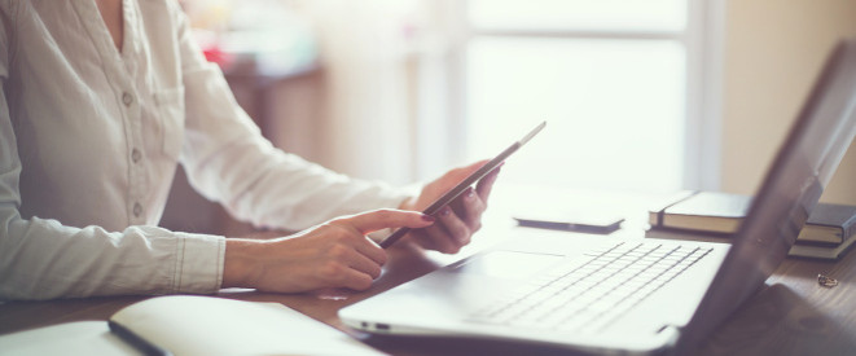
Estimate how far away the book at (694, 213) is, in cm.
114.6
